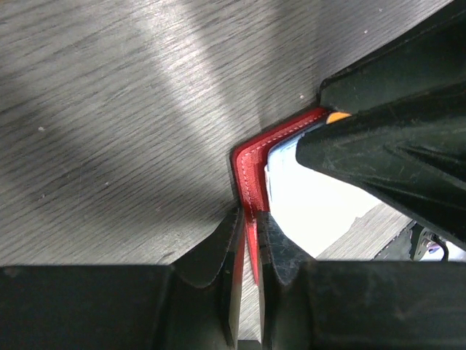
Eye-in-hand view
How far left or right should I steer the arm to line up with the red cover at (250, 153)?
0.2 centimeters right.
how much further forward from the jaw tips to the red cover
1.0 centimeters.
